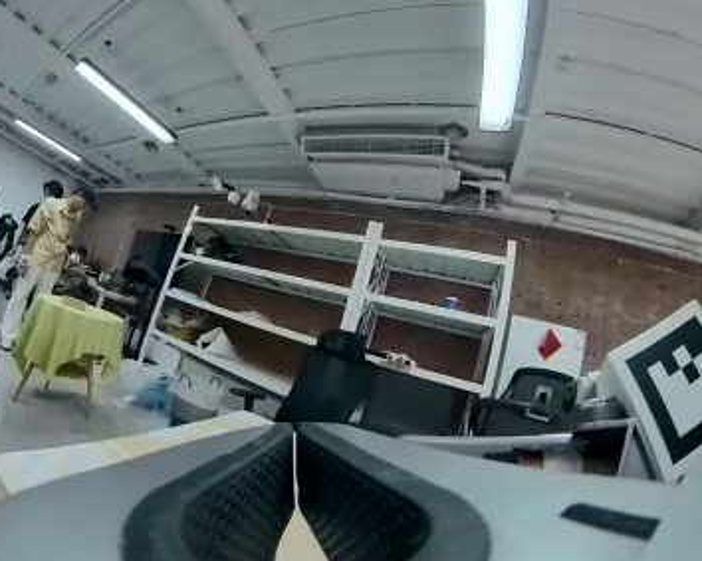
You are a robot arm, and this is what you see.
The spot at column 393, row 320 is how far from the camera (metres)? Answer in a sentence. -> The z-distance from the camera to the spot at column 393, row 320 is 2.64 metres.
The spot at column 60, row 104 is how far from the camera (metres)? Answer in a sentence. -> The z-distance from the camera to the spot at column 60, row 104 is 2.43 metres.
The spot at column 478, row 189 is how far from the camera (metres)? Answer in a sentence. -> The z-distance from the camera to the spot at column 478, row 189 is 2.56 metres.
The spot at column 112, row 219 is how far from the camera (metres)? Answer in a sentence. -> The z-distance from the camera to the spot at column 112, row 219 is 4.25 metres.
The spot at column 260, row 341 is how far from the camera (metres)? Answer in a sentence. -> The z-distance from the camera to the spot at column 260, row 341 is 2.87 metres.
